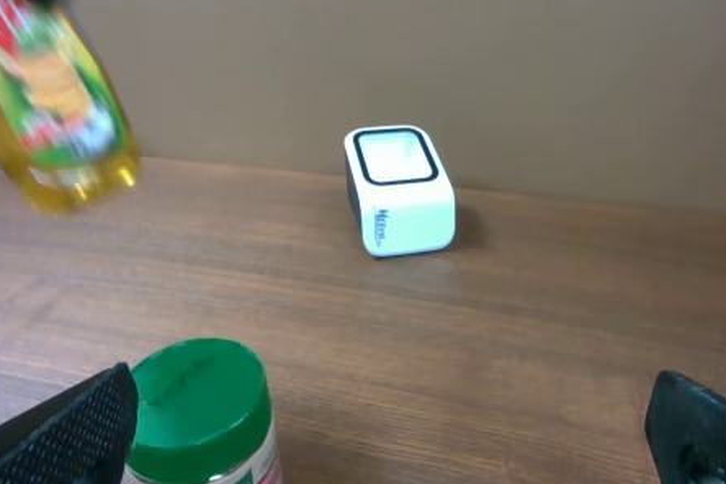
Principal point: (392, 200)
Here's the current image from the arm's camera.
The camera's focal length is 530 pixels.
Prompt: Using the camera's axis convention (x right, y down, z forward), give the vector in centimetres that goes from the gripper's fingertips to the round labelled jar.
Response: (-6.6, 5.5, 9.1)

